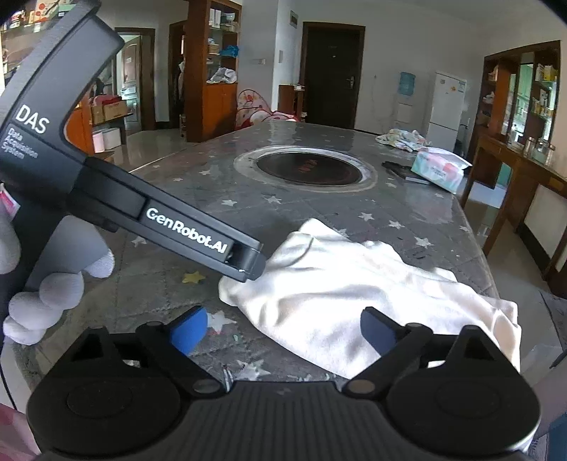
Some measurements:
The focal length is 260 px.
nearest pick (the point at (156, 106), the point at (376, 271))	the point at (376, 271)
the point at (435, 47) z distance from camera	274.7 centimeters
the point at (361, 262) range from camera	25.4 centimeters
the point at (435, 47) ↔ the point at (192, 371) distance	481.3 centimeters
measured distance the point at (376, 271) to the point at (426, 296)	5.6 centimeters
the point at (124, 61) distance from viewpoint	322.1 centimeters
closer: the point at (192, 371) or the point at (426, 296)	the point at (192, 371)
